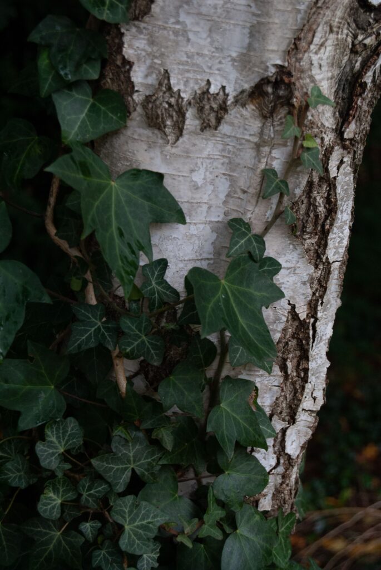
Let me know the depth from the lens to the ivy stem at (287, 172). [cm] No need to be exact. ~59 cm
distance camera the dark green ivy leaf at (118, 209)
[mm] ~547 mm
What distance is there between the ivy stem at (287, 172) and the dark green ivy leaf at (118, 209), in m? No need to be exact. ~0.13 m
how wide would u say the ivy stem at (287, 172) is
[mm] ~4 mm
